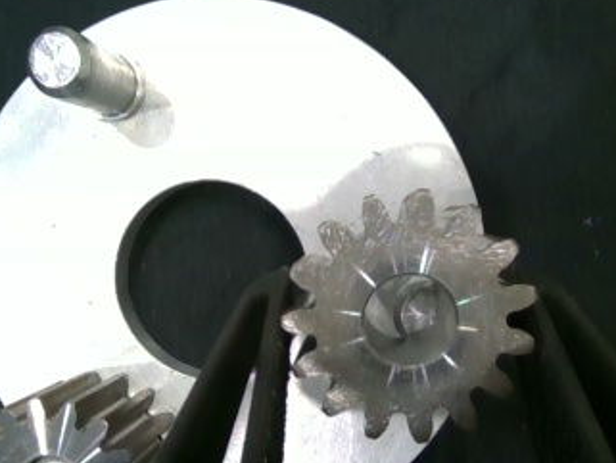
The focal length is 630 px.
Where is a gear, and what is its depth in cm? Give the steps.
Location: (402, 317)
Edges: (404, 413), (413, 192)
Size in pixels = sqrt((413 - 404)**2 + (413 - 192)**2) = 221 px
Real size ~ 3.6 cm
Distance = focal length * real size / size in pixels = 630 * 3.6 / 221 = 10.3 cm
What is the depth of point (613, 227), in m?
0.151
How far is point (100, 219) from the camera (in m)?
0.158
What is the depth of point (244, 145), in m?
0.151
